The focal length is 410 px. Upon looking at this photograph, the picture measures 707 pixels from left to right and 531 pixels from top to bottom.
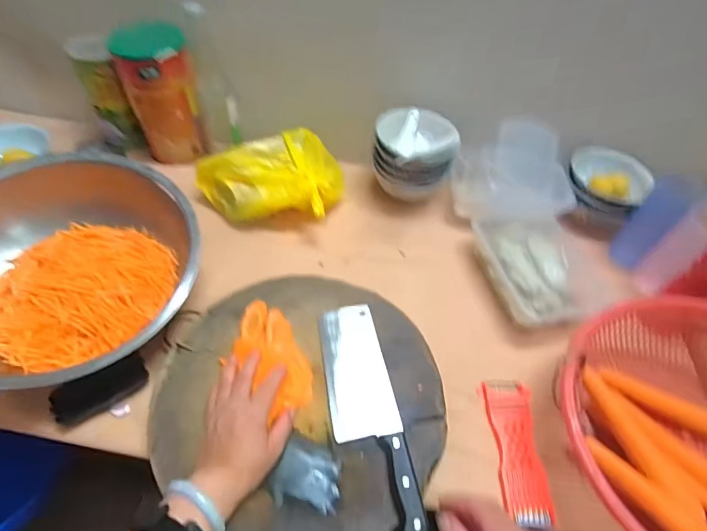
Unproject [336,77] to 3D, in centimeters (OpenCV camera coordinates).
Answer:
(-3.5, -38.6, 83.7)

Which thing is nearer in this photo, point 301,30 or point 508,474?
point 508,474

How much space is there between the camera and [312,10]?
79.4 cm

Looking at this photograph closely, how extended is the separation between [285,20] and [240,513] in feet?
2.70

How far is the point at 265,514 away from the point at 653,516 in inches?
16.97

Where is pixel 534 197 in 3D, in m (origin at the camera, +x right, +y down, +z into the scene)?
(0.326, -0.123, 0.734)

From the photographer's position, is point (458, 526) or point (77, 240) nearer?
point (458, 526)

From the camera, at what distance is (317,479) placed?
46.2 centimetres

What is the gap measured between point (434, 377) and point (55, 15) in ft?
3.44

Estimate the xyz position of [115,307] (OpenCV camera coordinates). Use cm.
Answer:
(-32.8, 5.9, 56.1)

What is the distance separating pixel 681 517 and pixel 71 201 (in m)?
0.89

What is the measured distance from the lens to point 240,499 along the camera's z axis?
420 millimetres

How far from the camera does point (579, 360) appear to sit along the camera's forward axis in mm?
511

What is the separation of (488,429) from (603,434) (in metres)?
0.14

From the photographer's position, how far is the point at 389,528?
438mm

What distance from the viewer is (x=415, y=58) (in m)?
0.81

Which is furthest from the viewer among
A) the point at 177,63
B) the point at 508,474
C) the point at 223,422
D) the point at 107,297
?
the point at 177,63

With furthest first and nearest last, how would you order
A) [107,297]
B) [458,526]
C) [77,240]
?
[77,240]
[107,297]
[458,526]

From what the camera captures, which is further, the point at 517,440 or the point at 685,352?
the point at 685,352

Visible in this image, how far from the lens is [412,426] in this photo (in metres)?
0.50

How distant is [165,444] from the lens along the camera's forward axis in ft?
1.56

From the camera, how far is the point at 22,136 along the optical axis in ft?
2.53

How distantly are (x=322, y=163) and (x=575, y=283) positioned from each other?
1.610 ft
